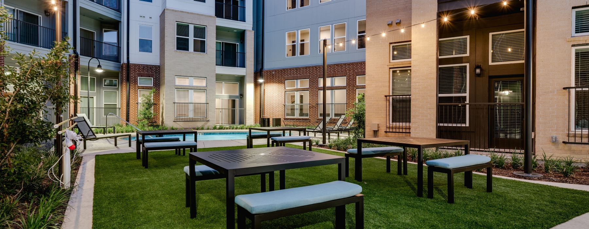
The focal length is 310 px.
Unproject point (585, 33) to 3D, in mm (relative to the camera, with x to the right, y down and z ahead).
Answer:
(6075, -1690, 6574)

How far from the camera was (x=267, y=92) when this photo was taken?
66.4 feet

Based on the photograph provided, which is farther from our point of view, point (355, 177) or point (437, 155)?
point (437, 155)

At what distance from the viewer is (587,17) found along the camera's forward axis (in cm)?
663

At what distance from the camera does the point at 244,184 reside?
4609mm

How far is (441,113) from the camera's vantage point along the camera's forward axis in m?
8.92

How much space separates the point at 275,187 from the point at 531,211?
303cm

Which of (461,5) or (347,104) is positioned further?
(347,104)

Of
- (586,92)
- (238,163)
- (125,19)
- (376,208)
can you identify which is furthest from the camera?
(125,19)

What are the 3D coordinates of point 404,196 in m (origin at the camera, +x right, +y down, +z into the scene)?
(1.38, 1.04, 3.97)

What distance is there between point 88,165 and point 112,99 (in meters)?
14.0

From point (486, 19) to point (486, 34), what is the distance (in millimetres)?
406

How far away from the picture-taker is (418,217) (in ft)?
10.5

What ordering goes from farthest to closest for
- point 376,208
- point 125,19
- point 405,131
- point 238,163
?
point 125,19 → point 405,131 → point 376,208 → point 238,163

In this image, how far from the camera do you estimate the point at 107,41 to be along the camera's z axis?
59.4 feet

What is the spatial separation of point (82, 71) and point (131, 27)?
3.53 meters

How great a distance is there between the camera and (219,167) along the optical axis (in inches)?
98.5

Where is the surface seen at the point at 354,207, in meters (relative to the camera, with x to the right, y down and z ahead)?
(0.66, 1.03, 3.48)

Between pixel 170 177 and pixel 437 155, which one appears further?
pixel 437 155

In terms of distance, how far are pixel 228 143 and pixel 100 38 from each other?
12.8 m

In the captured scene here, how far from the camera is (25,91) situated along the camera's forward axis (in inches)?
157

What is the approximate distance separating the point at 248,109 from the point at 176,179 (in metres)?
15.2

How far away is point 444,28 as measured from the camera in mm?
9109
